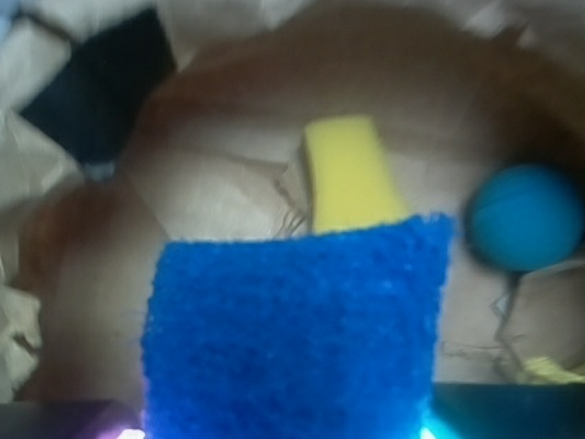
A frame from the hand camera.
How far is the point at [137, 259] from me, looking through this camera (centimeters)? It's roughly 18.6 centimeters from the lens.
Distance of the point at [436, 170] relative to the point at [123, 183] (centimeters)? The distance is about 13.1 centimeters.
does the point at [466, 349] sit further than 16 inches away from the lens no
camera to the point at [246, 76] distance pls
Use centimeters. Estimated at 19.8 centimeters.
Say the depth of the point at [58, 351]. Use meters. Around 0.177 meters.
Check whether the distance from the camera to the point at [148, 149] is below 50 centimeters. yes
